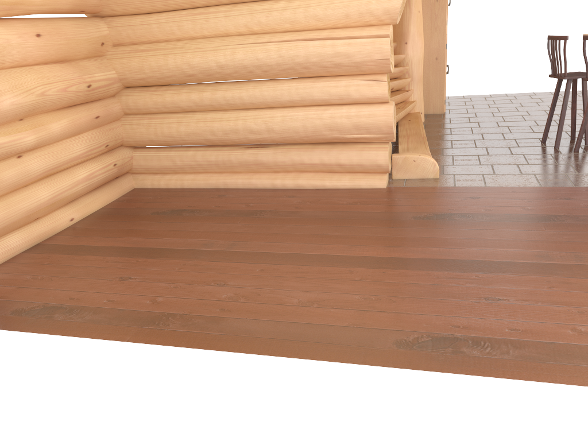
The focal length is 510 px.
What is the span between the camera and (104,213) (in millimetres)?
5439

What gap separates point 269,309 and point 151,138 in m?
3.41

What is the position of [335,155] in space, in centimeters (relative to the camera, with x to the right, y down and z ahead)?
(45, -70, 550)

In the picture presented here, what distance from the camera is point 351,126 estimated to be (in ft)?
17.3

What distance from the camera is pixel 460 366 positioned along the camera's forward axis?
264 cm

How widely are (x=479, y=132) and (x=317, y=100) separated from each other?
10.7 feet

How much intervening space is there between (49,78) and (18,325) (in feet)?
8.20

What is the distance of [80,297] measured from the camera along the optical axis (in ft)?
12.2

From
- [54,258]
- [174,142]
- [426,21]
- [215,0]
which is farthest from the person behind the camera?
[426,21]

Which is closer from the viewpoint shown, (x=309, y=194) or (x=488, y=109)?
(x=309, y=194)

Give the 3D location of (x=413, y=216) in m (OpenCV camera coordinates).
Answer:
(1.09, -0.04, 4.63)

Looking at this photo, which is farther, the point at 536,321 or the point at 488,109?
the point at 488,109

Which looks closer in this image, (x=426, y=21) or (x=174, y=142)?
(x=174, y=142)

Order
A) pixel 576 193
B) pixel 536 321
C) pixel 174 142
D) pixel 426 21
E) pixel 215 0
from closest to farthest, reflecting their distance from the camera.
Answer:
pixel 536 321, pixel 576 193, pixel 215 0, pixel 174 142, pixel 426 21

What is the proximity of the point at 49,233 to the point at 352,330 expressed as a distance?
131 inches

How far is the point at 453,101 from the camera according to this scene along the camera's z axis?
1004cm

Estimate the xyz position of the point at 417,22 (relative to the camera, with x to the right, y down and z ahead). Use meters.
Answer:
(1.90, -3.07, 7.88)

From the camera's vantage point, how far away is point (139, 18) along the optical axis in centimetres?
562

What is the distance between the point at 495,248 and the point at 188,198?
3291 mm

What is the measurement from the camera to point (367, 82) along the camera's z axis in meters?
5.13

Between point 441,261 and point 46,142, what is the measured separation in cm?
377

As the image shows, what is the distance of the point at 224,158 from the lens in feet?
19.2

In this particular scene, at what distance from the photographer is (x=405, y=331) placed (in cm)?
297
